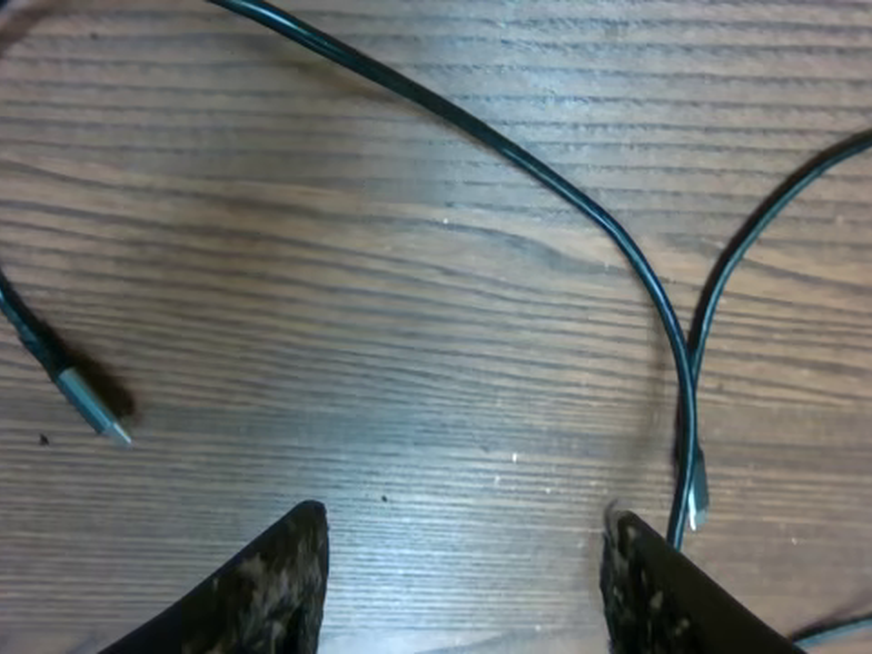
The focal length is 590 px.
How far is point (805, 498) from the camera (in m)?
0.235
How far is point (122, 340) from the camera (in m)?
0.178
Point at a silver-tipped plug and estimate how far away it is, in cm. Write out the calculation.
Pixel: (95, 409)
Edges: (61, 372), (126, 445)
Apparent span = √((126 − 61)² + (445 − 372)²) = 98 px
Real span ≈ 2.9 cm
Depth = focal length × real span / apparent span = 590 × 2.9 / 98 = 17.5 cm
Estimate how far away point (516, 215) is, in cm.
18.4
